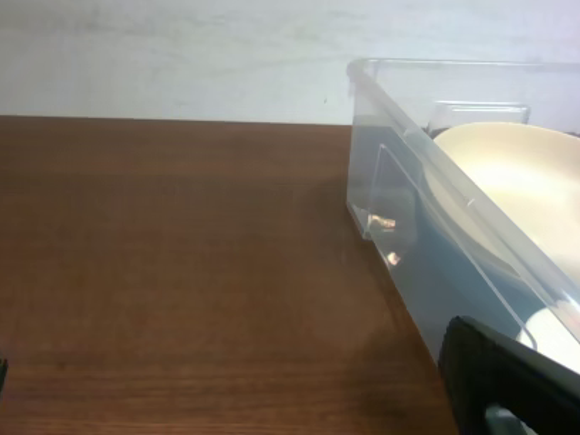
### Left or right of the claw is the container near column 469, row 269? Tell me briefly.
Pretty sure it's right.

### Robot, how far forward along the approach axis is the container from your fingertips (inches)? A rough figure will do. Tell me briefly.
Approx. 5 in.

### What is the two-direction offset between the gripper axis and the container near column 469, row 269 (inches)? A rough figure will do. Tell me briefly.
Shift 5 in right and 3 in down.

